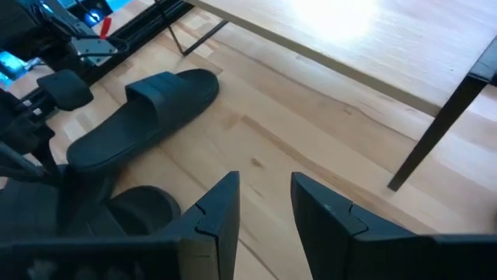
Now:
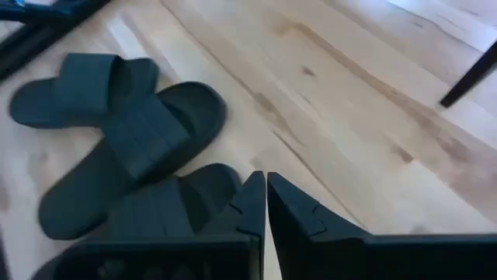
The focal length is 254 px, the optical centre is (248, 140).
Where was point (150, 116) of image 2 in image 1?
[97, 231]
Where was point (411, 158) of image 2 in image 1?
hidden
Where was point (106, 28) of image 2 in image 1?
[61, 129]
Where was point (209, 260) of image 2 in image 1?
on the gripper
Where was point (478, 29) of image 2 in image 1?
[397, 115]
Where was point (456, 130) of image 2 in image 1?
[395, 212]
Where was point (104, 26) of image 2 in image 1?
[60, 127]
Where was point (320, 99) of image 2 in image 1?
[269, 190]
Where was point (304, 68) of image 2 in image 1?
[252, 160]
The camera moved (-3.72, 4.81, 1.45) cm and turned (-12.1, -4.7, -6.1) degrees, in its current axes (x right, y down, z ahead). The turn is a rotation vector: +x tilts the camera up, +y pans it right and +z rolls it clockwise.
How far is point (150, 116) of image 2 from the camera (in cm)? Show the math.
Same point in image 1: (97, 231)
Lens distortion: small
Corrected for the turn = (97, 231) rotated by (12.1, 4.7, 6.1) degrees = (124, 158)
Disparity in y = 158 - 116 = 42 px
Pixels from centre = 158 - 140 = 18 px
Depth = (focal length * move down - pixels from centre * move ahead) / disparity = (254 * 4.81 - 18 * 1.45) / 42 = (1221.74 - 26.1) / 42 = 1195.64 / 42 = 28.5 cm
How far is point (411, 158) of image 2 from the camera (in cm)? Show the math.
Same point in image 1: hidden, so can't triangulate
Depth by eye: about 25.5 cm
